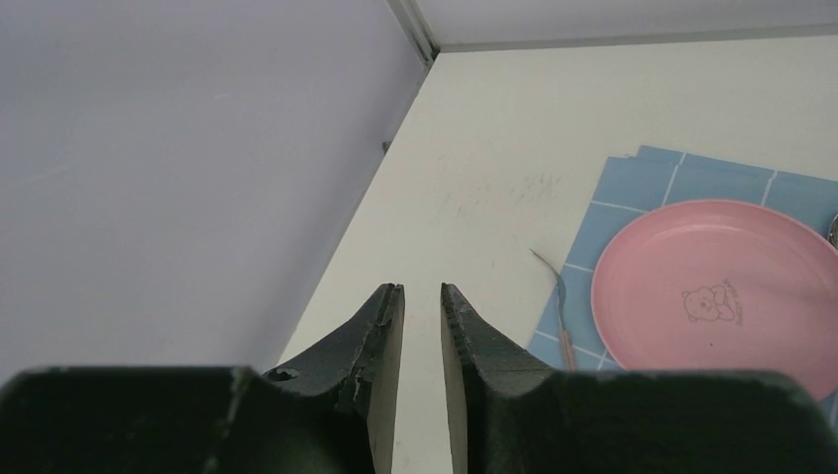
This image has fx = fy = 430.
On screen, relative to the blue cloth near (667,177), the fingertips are lower.
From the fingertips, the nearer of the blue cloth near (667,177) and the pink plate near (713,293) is the pink plate.
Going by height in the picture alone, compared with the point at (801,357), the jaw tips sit higher.
